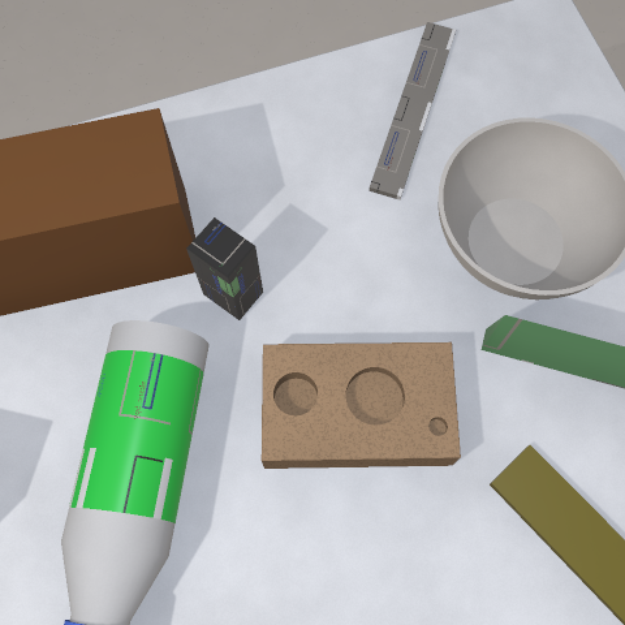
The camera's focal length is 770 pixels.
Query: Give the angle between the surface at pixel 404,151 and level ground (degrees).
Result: 0°.
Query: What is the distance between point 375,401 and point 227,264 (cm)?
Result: 10.1 cm.
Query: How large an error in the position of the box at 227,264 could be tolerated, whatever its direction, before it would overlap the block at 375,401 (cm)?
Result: 2.6 cm.
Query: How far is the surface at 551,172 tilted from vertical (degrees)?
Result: 30°.
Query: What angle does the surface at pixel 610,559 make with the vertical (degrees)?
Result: 90°.
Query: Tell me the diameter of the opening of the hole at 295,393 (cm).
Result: 2.2 cm.
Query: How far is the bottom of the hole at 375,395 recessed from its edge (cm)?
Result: 0.8 cm.
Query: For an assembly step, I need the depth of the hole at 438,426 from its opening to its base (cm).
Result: 0.6 cm.
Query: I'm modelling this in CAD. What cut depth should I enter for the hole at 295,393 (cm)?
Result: 1.2 cm.
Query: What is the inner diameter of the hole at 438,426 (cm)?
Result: 0.9 cm.
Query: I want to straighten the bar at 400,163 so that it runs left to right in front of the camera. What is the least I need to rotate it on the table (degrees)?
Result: 72°.
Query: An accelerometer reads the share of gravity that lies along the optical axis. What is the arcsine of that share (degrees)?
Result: 70°.
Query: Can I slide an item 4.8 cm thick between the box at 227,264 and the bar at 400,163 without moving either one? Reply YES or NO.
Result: YES.
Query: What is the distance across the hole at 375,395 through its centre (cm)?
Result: 2.9 cm.
